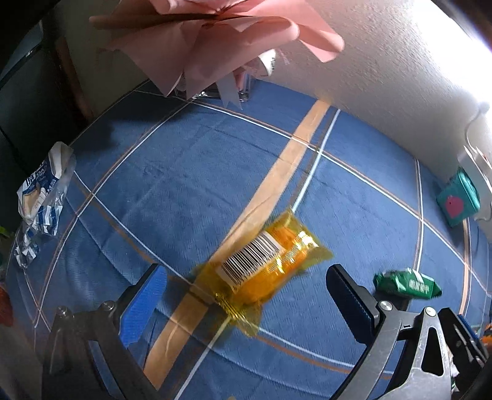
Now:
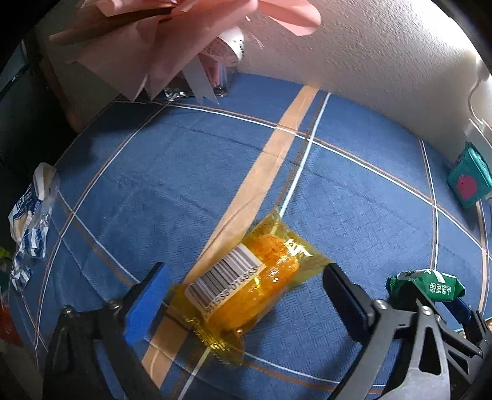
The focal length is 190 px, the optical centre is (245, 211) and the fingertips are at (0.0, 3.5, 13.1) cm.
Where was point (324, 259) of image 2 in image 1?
[326, 252]
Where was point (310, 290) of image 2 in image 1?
[312, 277]
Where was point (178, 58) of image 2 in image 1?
[217, 65]
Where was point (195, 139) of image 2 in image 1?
[219, 139]
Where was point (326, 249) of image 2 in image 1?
[327, 244]
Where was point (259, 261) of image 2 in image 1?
[280, 245]
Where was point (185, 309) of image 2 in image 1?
[211, 285]
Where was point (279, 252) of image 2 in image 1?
[295, 240]
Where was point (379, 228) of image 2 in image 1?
[370, 232]
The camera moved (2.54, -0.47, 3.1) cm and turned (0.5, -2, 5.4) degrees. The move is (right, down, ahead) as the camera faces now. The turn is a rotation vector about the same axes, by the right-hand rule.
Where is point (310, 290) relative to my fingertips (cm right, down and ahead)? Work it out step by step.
Match in image 1: (312, 277)
Lens distortion: too large to triangulate
Estimated depth: about 13.6 cm
Right of the camera: about 5.2 cm
Down from the camera: about 6.3 cm
Offset = (right, down, depth) - fingertips = (5.2, 6.3, 13.6) - (0.0, 3.5, 13.1) = (5.2, 2.8, 0.5) cm
Would the fingertips close on that exact spot? no
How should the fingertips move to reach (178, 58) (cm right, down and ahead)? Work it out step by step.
Match in image 1: (217, 65)
Lens distortion: too large to triangulate
Estimated depth: about 12.7 cm
Right of the camera: about -6.3 cm
Down from the camera: about -14.6 cm
Offset = (right, down, depth) - fingertips = (-6.3, -14.6, 12.7) - (0.0, 3.5, 13.1) = (-6.3, -18.1, -0.4) cm
Would the fingertips close on that exact spot? no
